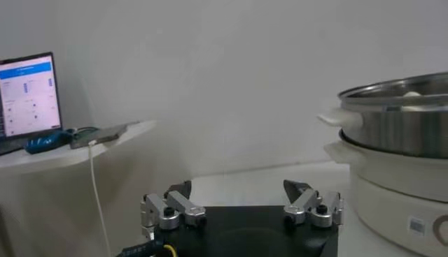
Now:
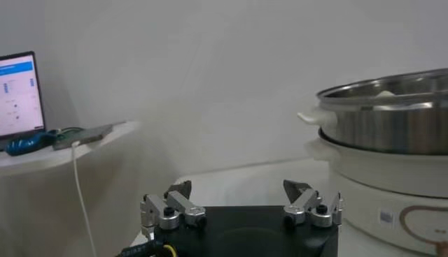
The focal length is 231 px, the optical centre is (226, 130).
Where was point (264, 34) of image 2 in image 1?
[280, 33]
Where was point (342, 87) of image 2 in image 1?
[366, 87]
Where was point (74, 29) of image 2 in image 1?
[91, 30]
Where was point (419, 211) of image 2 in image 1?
out of view
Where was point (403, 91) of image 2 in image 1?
[431, 91]
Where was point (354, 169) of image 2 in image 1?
[380, 173]
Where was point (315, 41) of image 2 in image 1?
[333, 40]
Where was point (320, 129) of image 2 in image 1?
[341, 131]
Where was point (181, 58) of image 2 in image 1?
[195, 57]
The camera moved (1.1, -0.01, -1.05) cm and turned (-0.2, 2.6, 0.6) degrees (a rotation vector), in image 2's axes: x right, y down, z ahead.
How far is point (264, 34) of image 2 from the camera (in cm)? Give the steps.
Same point in image 1: (280, 33)
Lens distortion: small
With the camera's turn undone = (280, 33) rotated by (0.2, -2.6, -0.6) degrees = (268, 32)
Parallax in x = 268 - 264 = 4 px, too small to triangulate
Depth ≈ 65.1 cm
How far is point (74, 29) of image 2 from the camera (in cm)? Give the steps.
Same point in image 1: (91, 30)
Lens distortion: small
With the camera's turn undone = (91, 30) rotated by (0.2, -2.6, -0.6) degrees = (75, 28)
Parallax in x = 75 - 74 = 1 px, too small to triangulate
Depth ≈ 70.9 cm
